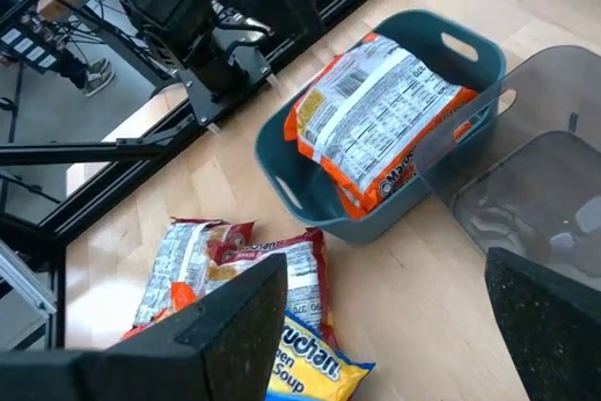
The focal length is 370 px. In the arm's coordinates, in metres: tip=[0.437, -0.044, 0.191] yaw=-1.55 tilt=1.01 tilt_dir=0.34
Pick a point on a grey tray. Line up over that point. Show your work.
Grey tray: at (592, 197)
Spot straight below the gripper: (491, 374)
Error right in the image ≈ 0.097 m
Error up in the image ≈ 0.118 m
Image right, in the arm's axes = (cos(yaw), sin(yaw)) = (cos(-1.55), sin(-1.55)) = (0.021, -1.000)
Image up, in the arm's axes = (-sin(yaw), cos(yaw)) = (1.000, 0.021)
Move = error right · image right + error up · image up = 0.097 · (0.021, -1.000) + 0.118 · (1.000, 0.021) = (0.120, -0.095) m
Goal = tip + move = (0.437, -0.044) + (0.120, -0.095) = (0.557, -0.139) m
Distance to move = √(0.120² + (-0.095)²) = 0.153 m
Lined up to begin with (within 0.02 m)? 0.153 ≥ 0.02, so no
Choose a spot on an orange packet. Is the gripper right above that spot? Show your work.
Orange packet: at (378, 109)
Spot straight below the gripper: (491, 374)
Error right in the image ≈ -0.039 m
Error up in the image ≈ 0.189 m
Image right, in the arm's axes = (cos(yaw), sin(yaw)) = (cos(-1.55), sin(-1.55)) = (0.021, -1.000)
Image up, in the arm's axes = (-sin(yaw), cos(yaw)) = (1.000, 0.021)
Move = error right · image right + error up · image up = -0.039 · (0.021, -1.000) + 0.189 · (1.000, 0.021) = (0.188, 0.043) m
Goal = tip + move = (0.437, -0.044) + (0.188, 0.043) = (0.625, -0.001) m
Distance to move = √(0.188² + 0.043²) = 0.193 m
Lined up (within 0.02 m)? 0.193 ≥ 0.02, so no
